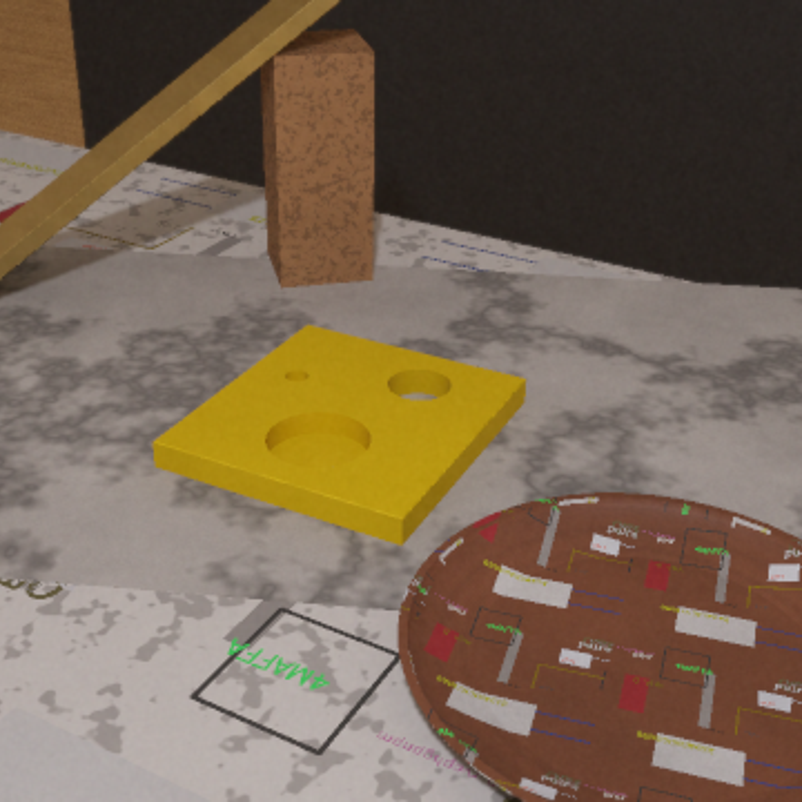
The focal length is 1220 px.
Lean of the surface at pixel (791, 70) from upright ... 0°
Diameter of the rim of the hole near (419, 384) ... 2.5 cm
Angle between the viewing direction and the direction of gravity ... 60°
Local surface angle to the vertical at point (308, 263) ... 0°
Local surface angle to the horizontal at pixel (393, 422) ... 0°
